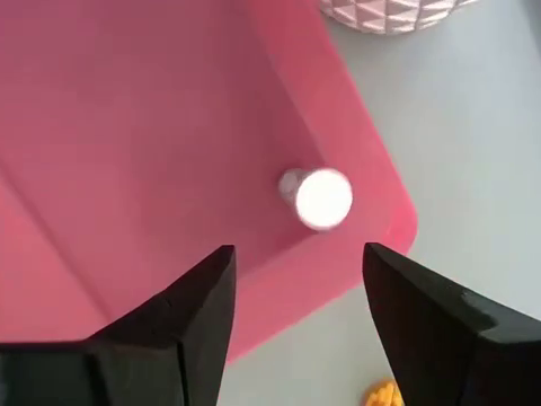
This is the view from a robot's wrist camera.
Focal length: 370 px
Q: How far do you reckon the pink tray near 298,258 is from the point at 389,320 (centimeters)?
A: 14.4
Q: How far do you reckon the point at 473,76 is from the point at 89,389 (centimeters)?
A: 27.4
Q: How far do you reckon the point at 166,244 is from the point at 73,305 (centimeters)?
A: 6.2
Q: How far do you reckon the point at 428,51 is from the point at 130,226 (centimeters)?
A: 21.7
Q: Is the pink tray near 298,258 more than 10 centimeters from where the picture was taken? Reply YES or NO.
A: YES
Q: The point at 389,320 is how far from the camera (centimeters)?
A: 8.9
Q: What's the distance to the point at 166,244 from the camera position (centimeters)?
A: 22.5
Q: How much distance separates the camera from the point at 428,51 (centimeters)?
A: 23.2
